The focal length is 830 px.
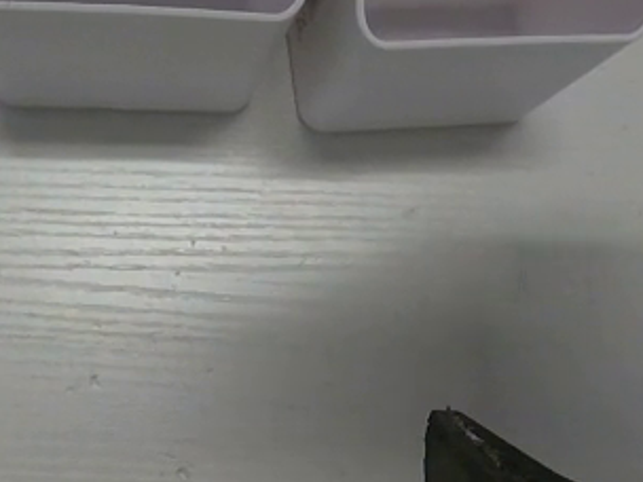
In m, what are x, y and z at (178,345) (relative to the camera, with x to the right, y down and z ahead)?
(-0.048, 0.036, 0.277)

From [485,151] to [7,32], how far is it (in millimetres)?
178

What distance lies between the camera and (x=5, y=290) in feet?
0.873

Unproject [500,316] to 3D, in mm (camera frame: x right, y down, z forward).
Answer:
(65, 28, 311)

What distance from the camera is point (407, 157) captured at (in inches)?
12.45

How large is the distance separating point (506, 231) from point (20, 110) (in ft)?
0.592

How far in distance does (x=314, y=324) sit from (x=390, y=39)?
0.111 meters

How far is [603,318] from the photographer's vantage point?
322 mm

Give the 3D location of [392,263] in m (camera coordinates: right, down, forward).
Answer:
(0.025, 0.009, 0.305)

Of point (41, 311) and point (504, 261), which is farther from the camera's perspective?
point (504, 261)

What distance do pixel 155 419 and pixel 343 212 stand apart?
0.327ft

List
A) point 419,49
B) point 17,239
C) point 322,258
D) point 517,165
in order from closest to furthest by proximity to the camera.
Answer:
point 419,49 < point 17,239 < point 322,258 < point 517,165

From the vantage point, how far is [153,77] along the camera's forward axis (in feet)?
0.869

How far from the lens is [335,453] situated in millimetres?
283

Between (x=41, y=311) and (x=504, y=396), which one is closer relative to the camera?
(x=41, y=311)

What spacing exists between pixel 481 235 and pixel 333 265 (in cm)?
5.8

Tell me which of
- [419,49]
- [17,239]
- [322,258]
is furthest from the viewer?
[322,258]

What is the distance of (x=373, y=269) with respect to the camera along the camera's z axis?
0.991 ft

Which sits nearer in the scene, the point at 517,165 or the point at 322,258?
the point at 322,258

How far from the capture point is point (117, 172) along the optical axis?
0.286 meters

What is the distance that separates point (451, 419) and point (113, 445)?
160 mm

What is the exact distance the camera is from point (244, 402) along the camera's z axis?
0.278 m

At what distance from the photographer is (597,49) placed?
10.43 inches
